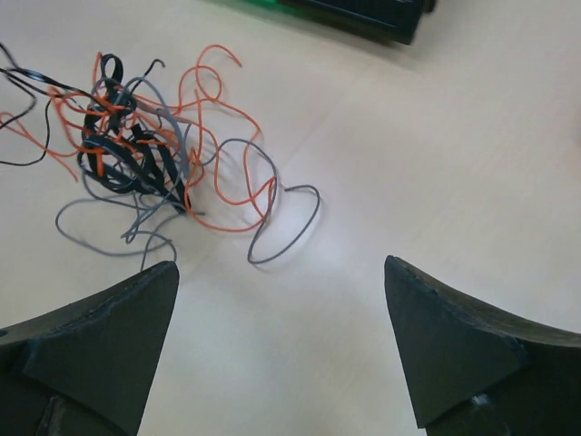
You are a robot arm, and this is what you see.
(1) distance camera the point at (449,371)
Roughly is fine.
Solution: 9 centimetres
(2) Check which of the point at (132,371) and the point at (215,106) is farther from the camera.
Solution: The point at (215,106)
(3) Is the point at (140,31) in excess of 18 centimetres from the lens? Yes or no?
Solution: Yes
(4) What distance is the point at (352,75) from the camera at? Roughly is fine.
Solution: 30 centimetres
